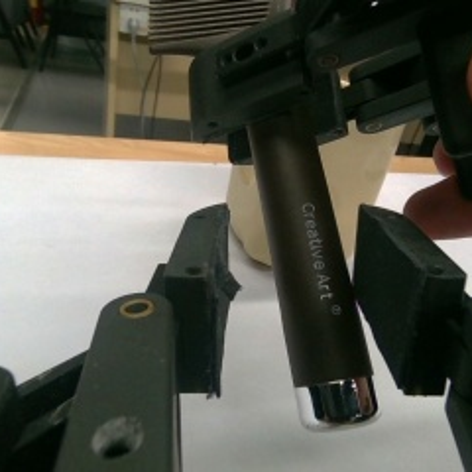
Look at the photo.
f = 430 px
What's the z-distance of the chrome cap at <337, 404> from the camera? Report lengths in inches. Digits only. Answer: 3.7
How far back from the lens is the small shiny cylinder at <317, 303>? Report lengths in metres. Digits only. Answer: 0.099
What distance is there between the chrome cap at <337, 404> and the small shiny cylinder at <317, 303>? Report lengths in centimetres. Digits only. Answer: 2.2
